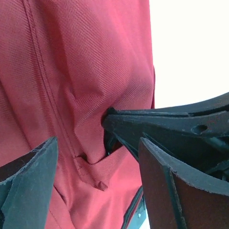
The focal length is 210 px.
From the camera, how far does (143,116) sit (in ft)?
0.538

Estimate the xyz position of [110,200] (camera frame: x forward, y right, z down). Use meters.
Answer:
(0.274, -0.005, 0.115)

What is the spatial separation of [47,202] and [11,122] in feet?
0.227

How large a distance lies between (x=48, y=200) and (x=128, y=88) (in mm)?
109

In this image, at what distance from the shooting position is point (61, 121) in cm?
16.1

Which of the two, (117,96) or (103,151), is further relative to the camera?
(103,151)

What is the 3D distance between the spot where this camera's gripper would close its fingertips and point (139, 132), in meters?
0.035

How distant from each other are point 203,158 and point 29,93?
13.0 centimetres

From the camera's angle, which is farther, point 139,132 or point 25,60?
point 139,132

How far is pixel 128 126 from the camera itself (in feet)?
0.540

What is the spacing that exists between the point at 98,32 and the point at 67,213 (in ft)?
0.591

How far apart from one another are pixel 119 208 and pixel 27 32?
10.80 inches

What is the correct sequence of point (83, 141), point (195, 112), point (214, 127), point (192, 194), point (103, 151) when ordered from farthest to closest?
1. point (103, 151)
2. point (83, 141)
3. point (195, 112)
4. point (214, 127)
5. point (192, 194)

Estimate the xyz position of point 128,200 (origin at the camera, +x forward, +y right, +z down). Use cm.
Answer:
(34.2, 2.3, 14.3)

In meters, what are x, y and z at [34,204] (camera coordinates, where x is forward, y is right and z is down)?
(0.091, -0.037, 0.041)

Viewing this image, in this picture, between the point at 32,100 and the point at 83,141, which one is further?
the point at 83,141

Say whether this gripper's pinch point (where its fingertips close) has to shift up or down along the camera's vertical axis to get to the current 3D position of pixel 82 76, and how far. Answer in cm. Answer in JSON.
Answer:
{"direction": "up", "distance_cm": 4.5}

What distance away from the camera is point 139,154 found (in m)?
0.141

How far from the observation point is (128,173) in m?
0.283

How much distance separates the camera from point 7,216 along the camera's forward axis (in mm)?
63

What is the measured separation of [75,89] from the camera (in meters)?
0.147

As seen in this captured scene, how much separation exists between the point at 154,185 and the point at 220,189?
0.048 meters

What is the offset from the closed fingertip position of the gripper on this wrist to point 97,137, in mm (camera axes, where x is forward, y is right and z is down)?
(32, -3, 1)

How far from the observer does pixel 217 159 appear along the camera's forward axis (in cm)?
13.4

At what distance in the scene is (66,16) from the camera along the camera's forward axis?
0.120 m

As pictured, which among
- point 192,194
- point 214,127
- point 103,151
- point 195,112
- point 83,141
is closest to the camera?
point 192,194

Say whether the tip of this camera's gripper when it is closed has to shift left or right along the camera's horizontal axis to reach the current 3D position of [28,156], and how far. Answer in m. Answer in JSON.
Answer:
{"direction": "left", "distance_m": 0.031}
